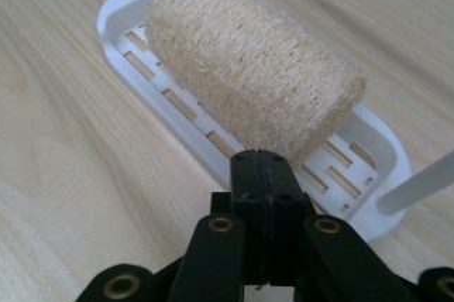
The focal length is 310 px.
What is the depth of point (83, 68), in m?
0.154
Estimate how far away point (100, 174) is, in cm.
13.0
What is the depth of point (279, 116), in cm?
11.2
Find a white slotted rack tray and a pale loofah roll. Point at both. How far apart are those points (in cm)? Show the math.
White slotted rack tray: at (357, 167), depth ≈ 13.7 cm
Pale loofah roll: at (270, 78), depth ≈ 11.1 cm
Offset across the image ≈ 5.5 cm
Depth offset = 13.7 - 11.1 = 2.6 cm
Distance = √(offset across the image² + depth offset²) = √(5.5² + 2.6²) = 6.1 cm
